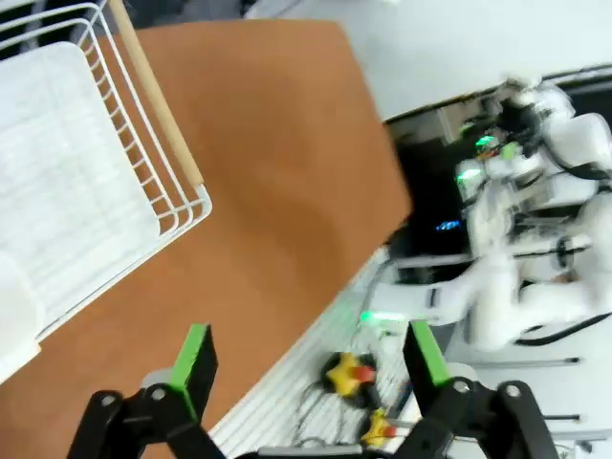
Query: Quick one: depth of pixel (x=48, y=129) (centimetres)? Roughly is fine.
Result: About 33 cm from the camera.
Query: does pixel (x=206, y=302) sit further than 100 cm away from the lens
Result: No.
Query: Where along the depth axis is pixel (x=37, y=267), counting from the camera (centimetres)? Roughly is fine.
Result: 31 cm.
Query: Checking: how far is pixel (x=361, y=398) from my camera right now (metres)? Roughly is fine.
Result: Roughly 0.86 m.
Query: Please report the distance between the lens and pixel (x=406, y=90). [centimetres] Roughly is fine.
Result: 153 cm or so.
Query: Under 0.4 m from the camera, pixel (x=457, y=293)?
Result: No.
